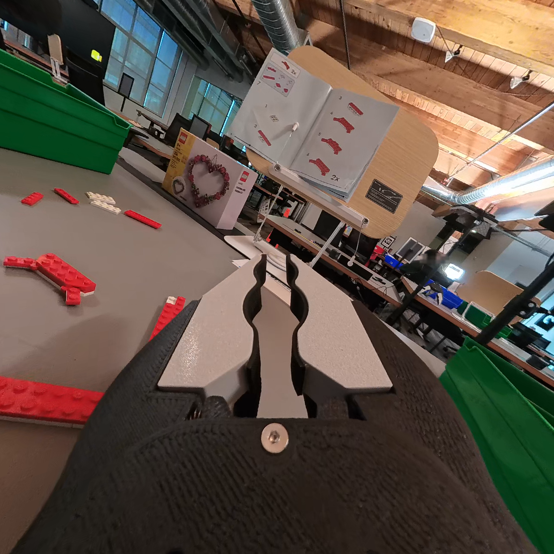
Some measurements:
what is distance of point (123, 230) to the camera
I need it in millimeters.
Maybe 303 millimeters.
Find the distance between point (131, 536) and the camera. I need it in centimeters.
Roughly 3.8 centimeters from the viewpoint.
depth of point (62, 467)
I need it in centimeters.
The camera is 10.4 centimeters from point (62, 467).
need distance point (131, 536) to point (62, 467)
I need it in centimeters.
Roughly 10.6 centimeters.
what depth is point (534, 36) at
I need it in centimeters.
The camera is 220.4 centimeters from point (534, 36).
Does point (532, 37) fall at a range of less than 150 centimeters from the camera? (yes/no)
no
